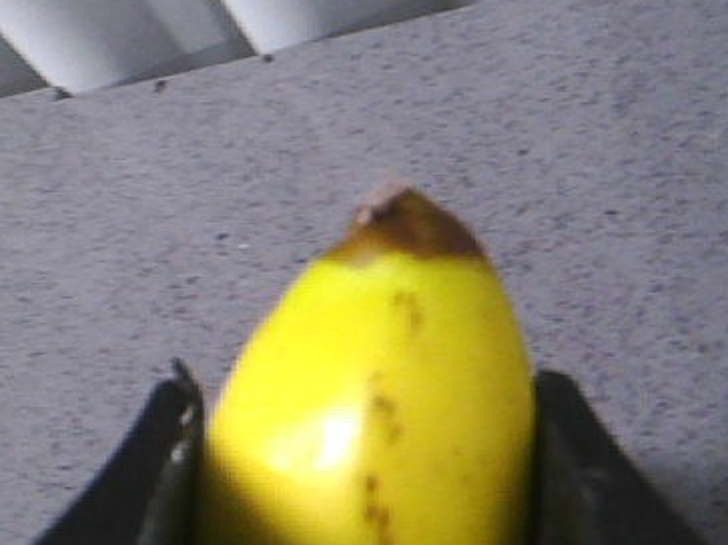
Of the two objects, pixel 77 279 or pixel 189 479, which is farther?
pixel 77 279

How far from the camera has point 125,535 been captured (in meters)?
0.08

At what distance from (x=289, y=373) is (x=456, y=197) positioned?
0.30 meters

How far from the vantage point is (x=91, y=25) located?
1.661ft

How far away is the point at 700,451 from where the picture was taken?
307mm

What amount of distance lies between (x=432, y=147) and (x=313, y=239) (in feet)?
0.20

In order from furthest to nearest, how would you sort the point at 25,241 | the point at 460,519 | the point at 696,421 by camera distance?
the point at 25,241 > the point at 696,421 > the point at 460,519

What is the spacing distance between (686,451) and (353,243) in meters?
0.24

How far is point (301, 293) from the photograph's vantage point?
0.10m

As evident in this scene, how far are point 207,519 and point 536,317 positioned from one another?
27.5 cm

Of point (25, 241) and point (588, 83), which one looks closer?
point (588, 83)

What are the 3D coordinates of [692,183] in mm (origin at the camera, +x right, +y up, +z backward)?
(117, 32, -354)

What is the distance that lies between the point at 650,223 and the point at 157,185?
22.5cm

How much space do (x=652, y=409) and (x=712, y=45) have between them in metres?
0.15

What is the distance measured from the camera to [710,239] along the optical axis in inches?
13.42

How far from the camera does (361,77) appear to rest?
17.48 inches

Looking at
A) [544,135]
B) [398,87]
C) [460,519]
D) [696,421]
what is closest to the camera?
[460,519]

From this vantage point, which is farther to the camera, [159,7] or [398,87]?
[159,7]

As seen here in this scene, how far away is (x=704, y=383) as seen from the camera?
316 millimetres

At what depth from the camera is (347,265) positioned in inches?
3.75

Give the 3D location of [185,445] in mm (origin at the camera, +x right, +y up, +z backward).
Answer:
(-16, -16, -92)

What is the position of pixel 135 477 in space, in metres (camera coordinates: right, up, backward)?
(-0.019, -0.017, -0.085)

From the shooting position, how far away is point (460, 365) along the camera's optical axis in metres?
0.09
